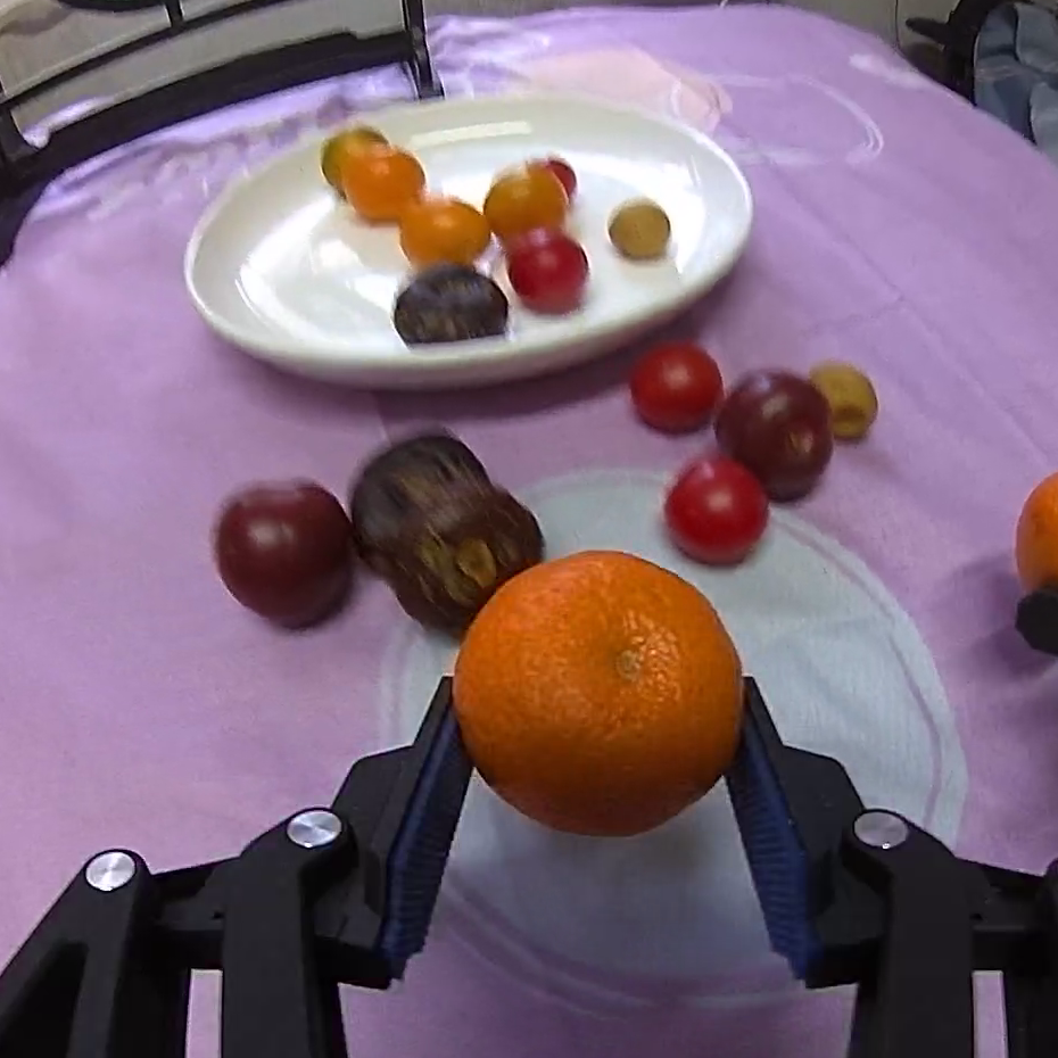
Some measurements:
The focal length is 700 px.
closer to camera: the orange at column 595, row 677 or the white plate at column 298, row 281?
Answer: The orange sits closer.
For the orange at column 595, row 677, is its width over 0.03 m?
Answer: Yes
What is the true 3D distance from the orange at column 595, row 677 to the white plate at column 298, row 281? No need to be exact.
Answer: Around 27 cm, point to point.
